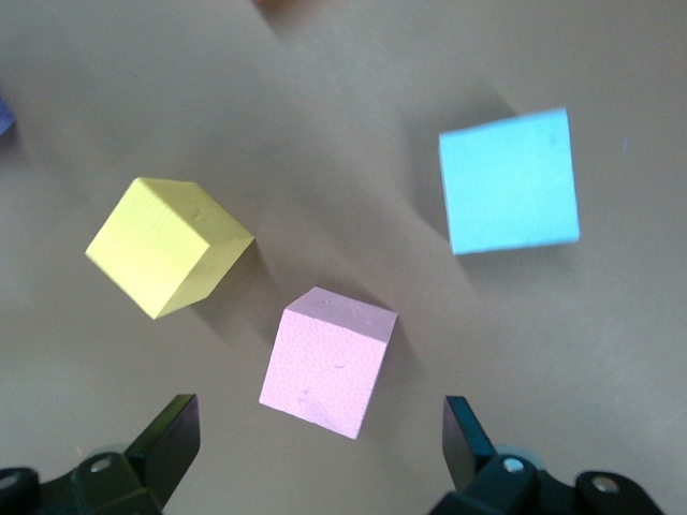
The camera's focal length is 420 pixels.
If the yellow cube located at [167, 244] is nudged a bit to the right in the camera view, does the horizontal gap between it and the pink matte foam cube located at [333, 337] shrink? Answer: yes
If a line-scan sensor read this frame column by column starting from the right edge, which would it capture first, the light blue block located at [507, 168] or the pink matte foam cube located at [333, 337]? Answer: the light blue block
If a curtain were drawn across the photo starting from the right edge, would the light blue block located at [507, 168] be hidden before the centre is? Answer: yes
